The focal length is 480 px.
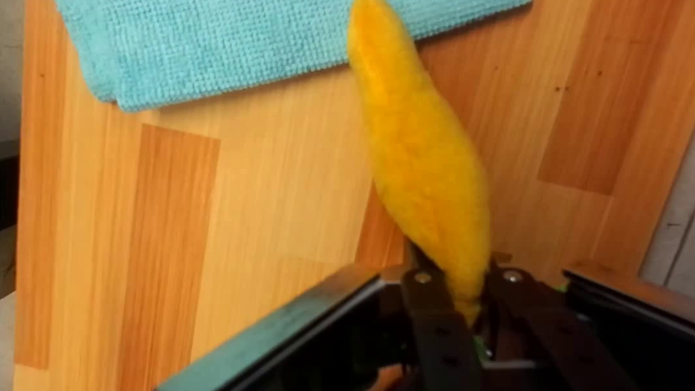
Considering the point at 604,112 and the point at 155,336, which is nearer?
the point at 604,112

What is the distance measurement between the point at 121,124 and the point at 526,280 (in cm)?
15.6

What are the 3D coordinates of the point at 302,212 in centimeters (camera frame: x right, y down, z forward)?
(-1.8, 0.7, 18.9)

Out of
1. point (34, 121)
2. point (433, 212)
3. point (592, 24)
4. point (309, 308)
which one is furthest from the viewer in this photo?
point (34, 121)

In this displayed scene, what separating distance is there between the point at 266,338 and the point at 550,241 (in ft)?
0.414

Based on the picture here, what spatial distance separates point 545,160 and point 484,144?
0.024 m

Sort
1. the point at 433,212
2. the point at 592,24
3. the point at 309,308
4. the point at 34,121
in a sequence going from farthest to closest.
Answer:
the point at 34,121 > the point at 592,24 > the point at 433,212 > the point at 309,308

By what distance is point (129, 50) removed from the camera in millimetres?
167

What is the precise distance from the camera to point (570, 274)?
0.127 meters

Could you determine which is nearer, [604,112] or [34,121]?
[604,112]

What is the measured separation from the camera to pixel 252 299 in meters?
0.199

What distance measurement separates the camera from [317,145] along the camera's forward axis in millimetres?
182

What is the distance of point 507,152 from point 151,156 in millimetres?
136

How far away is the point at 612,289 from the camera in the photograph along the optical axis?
115 mm

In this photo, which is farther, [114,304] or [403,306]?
[114,304]

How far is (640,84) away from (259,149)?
140 millimetres

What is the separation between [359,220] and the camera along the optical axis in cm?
18.7

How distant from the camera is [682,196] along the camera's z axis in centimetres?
16.8

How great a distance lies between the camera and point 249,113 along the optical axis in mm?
181

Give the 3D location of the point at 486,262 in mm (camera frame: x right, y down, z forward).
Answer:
(41, 20, 139)

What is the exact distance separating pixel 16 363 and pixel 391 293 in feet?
0.616

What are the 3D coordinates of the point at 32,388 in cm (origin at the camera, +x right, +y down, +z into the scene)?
(-14.1, 8.7, 21.8)

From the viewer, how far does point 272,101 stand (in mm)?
179
